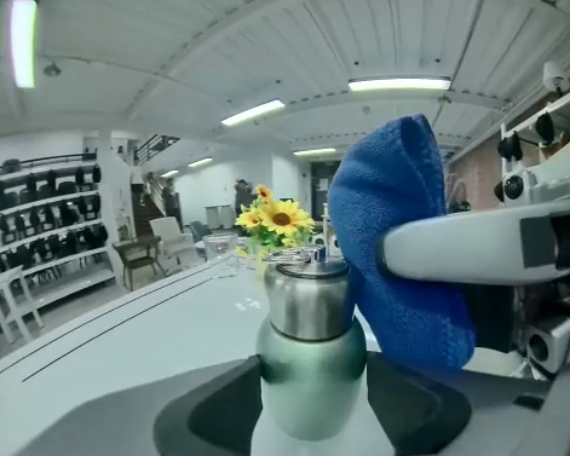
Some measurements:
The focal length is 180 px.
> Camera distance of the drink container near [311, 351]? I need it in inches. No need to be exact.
approx. 3 inches
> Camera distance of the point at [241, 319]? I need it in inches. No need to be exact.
approx. 10 inches
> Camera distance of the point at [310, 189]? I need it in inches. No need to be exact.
approx. 222 inches
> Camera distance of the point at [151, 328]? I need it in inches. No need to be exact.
approx. 9 inches
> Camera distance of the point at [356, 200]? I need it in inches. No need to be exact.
approx. 3 inches
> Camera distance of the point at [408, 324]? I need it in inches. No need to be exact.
approx. 3 inches
